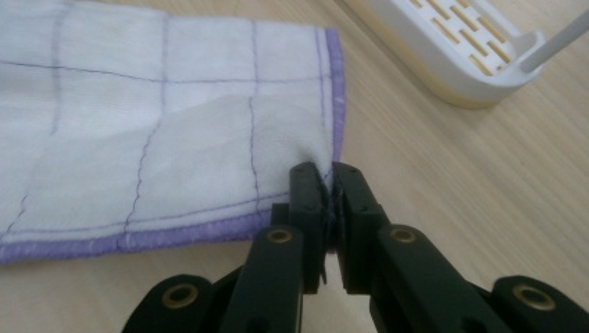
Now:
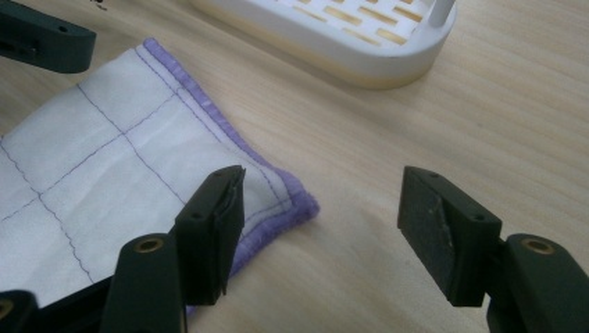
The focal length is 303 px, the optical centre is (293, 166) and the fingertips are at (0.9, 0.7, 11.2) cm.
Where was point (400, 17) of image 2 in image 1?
[491, 52]
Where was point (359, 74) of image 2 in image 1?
[444, 86]
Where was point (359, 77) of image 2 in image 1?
[443, 88]
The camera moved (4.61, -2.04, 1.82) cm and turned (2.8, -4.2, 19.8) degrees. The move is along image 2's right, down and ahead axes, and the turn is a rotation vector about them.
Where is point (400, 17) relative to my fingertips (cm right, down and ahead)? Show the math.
Match in image 1: (491, 52)
Lens distortion: small
With the camera's turn undone = (491, 52) rotated by (-2.8, 4.2, -19.8) degrees = (469, -2)
Disparity in x = 469 - 400 = 69 px
Pixels from centre = 469 - 293 = 176 px
Depth = (focal length * move right - pixels from centre * move ahead) / disparity = (303 * 4.61 - 176 * 1.82) / 69 = (1396.83 - 320.32) / 69 = 1076.51 / 69 = 15.6 cm
Right of the camera = (x - centre x) * depth / focal length = (400 - 293) * 15.6 / 303 = 5.5 cm
Down from the camera = (y - centre y) * depth / focal length = (17 - 166) * 15.6 / 303 = -7.7 cm
From the fingertips = (right, down, depth) - fingertips = (5.5, -7.7, 15.6) - (0.9, 0.7, 11.2) = (4.6, -8.4, 4.4) cm
Between the fingers? no
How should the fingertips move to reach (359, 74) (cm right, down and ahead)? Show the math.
Match in image 1: (444, 86)
Lens distortion: small
With the camera's turn undone = (444, 86) rotated by (-2.8, 4.2, -19.8) degrees = (435, 48)
Disparity in x = 435 - 359 = 76 px
Pixels from centre = 435 - 293 = 142 px
Depth = (focal length * move right - pixels from centre * move ahead) / disparity = (303 * 4.61 - 142 * 1.82) / 76 = (1396.83 - 258.44) / 76 = 1138.39 / 76 = 15.0 cm
Right of the camera = (x - centre x) * depth / focal length = (359 - 293) * 15.0 / 303 = 3.3 cm
Down from the camera = (y - centre y) * depth / focal length = (74 - 166) * 15.0 / 303 = -4.6 cm
From the fingertips = (right, down, depth) - fingertips = (3.3, -4.6, 15.0) - (0.9, 0.7, 11.2) = (2.4, -5.3, 3.8) cm
Between the fingers? no
